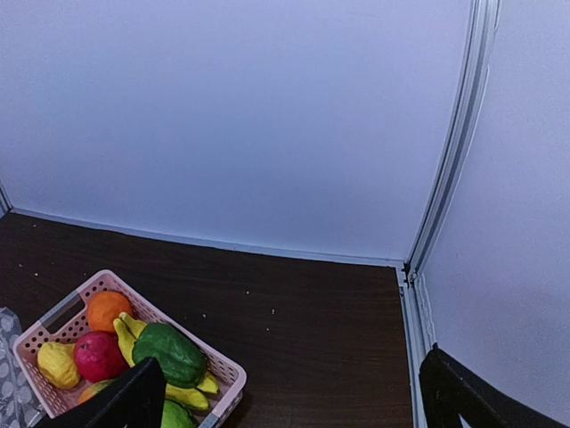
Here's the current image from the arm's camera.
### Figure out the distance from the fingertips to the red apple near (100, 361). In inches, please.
About 14.2 in from the red apple near (100, 361).

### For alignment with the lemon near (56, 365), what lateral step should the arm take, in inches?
Probably 12.7 in to the left.

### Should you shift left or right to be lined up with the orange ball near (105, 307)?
Left, judging by the image.

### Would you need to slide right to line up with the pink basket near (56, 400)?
no

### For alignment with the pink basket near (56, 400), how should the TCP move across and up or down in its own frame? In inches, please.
Shift 11.7 in to the left and 9.2 in down.

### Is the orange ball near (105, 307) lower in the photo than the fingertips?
No.

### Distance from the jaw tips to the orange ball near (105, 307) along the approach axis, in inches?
The orange ball near (105, 307) is 8.8 in ahead.

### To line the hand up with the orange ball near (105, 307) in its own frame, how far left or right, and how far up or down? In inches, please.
The sideways and vertical offset from the gripper's axis to the orange ball near (105, 307) is 10.8 in to the left and 7.5 in down.

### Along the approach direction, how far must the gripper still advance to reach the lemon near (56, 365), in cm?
It's 11.9 cm.

